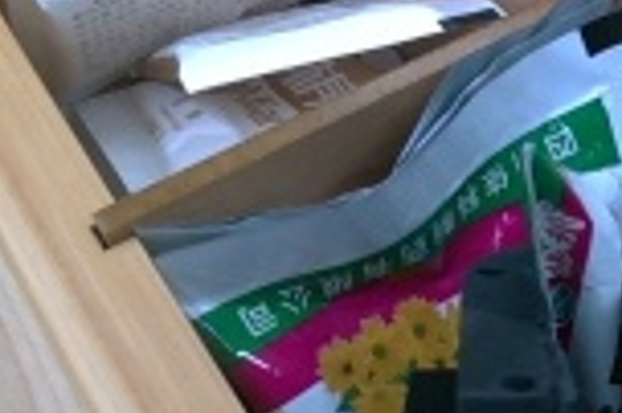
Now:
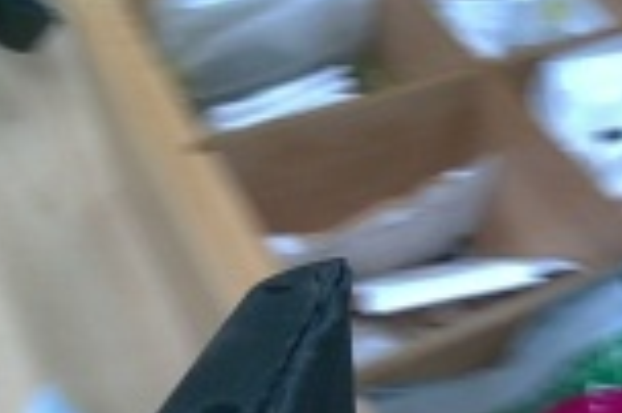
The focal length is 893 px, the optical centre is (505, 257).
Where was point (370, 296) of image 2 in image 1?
[192, 62]
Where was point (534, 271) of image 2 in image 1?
[439, 17]
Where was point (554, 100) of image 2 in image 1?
out of view
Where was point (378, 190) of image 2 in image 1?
out of view
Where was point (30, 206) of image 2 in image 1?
out of view
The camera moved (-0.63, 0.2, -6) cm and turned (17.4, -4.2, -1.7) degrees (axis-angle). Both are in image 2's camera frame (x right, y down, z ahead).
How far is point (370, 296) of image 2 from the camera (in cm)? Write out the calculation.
In image 1: (192, 62)
Lens distortion: small
With the camera's turn undone = (192, 62) rotated by (-17.4, 4.2, 1.7) degrees = (271, 330)
Disparity in x = 271 − 370 = -99 px
Pixels from centre = 271 − 505 = -234 px
Depth = (focal length × move right − pixels from centre × move ahead) ÷ disparity = (893 × (-0.63) − (-234) × (-6)) ÷ (-99) = (-562.59 − 1404) ÷ (-99) = -1966.59 ÷ (-99) = 19.9 cm
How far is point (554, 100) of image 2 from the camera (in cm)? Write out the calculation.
In image 1: out of view, so can't triangulate
Depth by eye ≈ 22.5 cm
